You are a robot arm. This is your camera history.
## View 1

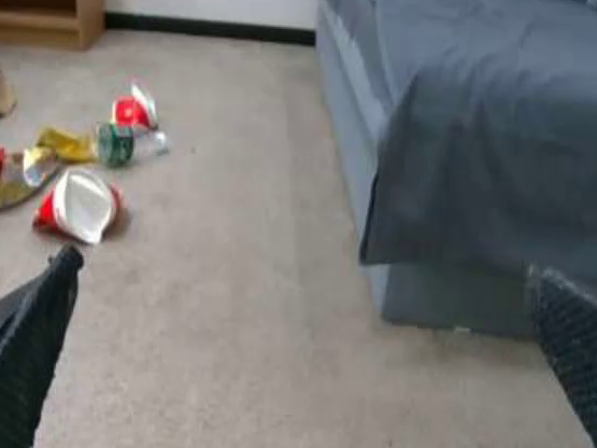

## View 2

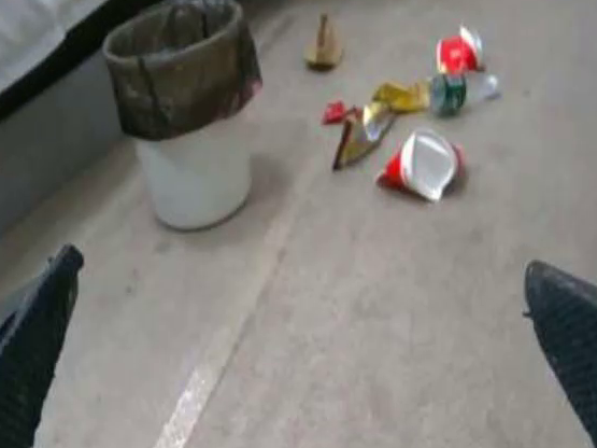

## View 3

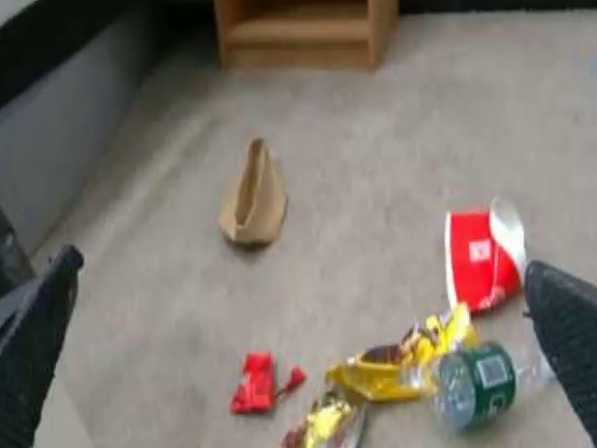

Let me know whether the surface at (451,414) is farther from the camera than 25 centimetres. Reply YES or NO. YES
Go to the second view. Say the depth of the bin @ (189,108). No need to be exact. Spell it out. eighty-six centimetres
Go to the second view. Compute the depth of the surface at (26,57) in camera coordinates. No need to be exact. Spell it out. ninety-six centimetres
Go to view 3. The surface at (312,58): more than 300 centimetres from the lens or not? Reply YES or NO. NO
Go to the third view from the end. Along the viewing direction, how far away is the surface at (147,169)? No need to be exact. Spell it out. one hundred eight centimetres
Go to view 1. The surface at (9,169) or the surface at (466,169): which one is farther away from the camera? the surface at (9,169)
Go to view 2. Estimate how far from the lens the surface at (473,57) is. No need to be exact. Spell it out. one hundred twenty-seven centimetres
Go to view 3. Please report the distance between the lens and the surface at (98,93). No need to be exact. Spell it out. one hundred nine centimetres
